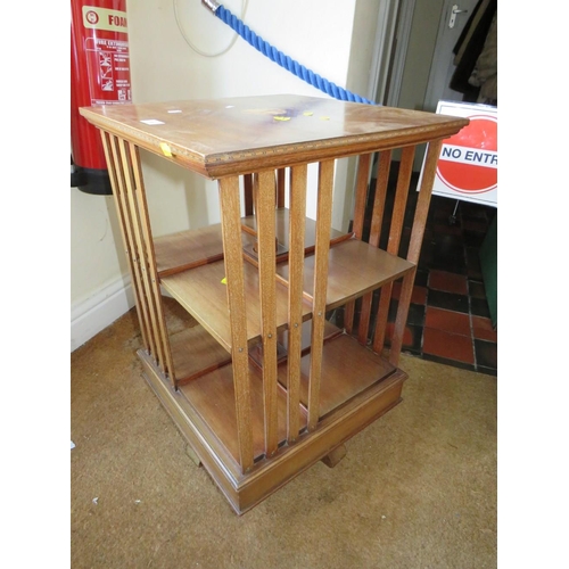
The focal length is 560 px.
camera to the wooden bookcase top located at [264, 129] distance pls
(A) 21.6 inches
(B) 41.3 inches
(B) 41.3 inches
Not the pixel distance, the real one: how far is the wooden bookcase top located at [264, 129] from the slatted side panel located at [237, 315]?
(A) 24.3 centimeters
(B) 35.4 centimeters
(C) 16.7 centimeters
(B) 35.4 centimeters
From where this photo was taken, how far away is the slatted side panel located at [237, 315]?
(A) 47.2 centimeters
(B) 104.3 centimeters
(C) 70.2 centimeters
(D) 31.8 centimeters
(B) 104.3 centimeters
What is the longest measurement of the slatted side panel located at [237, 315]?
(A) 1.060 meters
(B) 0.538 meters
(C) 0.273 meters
(B) 0.538 meters
